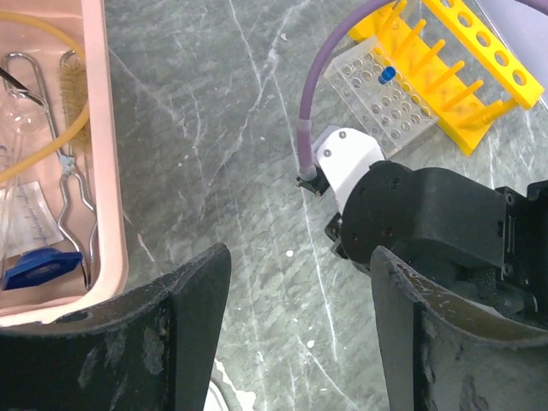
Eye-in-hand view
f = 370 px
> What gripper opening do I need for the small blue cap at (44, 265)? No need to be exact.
0.03 meters
